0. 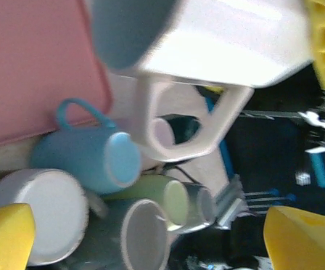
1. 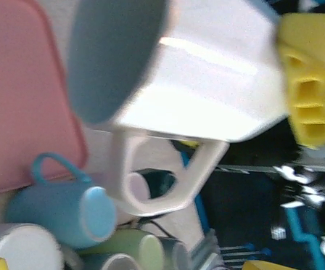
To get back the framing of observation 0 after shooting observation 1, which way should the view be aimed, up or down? Down
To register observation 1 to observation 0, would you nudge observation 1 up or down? Up
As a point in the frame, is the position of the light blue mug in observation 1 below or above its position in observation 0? Below
